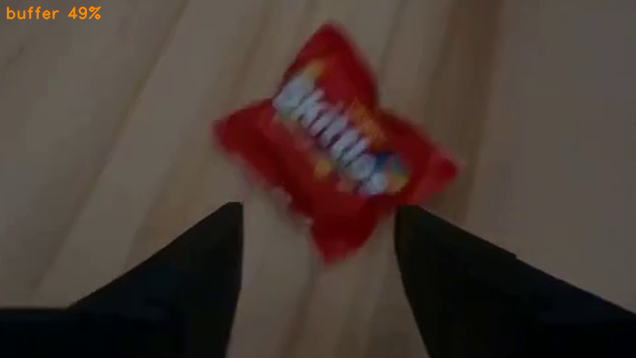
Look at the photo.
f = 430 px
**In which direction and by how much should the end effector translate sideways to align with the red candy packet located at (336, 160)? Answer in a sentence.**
Centering the tool tip on the red candy packet located at (336, 160) calls for a sideways translation of 1 cm to the right.

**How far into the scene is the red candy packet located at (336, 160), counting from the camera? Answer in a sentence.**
The camera depth at the red candy packet located at (336, 160) is 16 cm.

